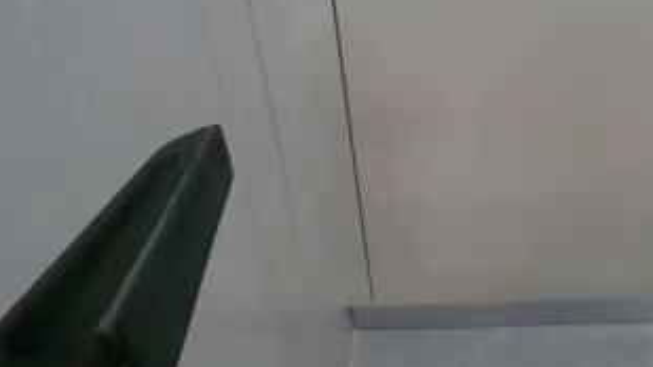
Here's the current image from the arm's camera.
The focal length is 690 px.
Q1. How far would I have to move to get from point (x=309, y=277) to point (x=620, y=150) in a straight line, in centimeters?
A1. About 31.6 cm

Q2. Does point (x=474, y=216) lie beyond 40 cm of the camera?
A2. Yes

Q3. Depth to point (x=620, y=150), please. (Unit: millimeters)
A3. About 624 mm

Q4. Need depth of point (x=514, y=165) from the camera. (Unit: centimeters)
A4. About 64.5 cm

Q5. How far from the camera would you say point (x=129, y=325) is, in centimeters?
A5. About 9.1 cm

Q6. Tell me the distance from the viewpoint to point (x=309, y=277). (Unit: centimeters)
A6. About 60.9 cm

